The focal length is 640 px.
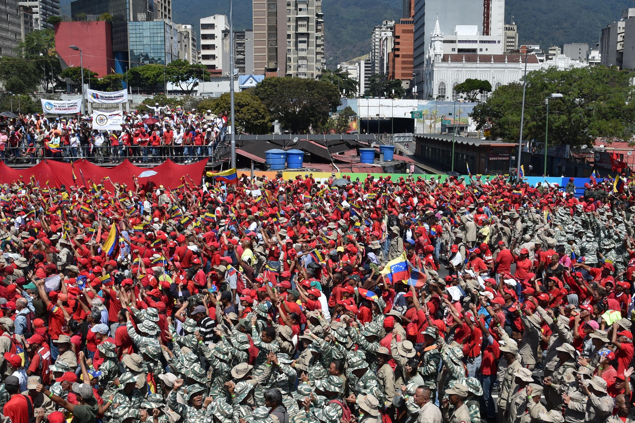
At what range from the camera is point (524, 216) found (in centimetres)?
1616

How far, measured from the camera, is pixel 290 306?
28.7 feet

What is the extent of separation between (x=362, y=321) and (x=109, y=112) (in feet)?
67.7

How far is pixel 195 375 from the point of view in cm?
658

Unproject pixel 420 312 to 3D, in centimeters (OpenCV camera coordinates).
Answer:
(137, 134, 847)

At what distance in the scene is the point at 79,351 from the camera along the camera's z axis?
7468 mm

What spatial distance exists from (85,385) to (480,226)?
37.6 ft

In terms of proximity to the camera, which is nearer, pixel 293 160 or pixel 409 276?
pixel 409 276

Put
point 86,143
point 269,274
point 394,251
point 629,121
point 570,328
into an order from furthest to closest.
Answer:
point 629,121 > point 86,143 > point 394,251 > point 269,274 > point 570,328

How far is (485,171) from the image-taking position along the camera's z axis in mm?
31710

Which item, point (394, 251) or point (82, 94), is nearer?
point (394, 251)

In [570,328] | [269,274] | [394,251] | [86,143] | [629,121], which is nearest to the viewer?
[570,328]

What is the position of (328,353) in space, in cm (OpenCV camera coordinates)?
(12, 156, 701)

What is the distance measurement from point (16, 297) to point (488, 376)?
6.65 m

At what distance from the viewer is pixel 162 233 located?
1283 cm

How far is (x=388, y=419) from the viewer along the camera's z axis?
6559 mm

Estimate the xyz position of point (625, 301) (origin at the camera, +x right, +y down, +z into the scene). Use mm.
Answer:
(4561, 1324, 9438)

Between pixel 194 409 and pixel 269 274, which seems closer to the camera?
pixel 194 409

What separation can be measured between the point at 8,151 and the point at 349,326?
23.5 meters

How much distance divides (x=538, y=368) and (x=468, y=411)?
3710 millimetres

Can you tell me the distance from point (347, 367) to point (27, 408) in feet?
10.8

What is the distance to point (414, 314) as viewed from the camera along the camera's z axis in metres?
8.41

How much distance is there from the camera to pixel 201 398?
6328mm
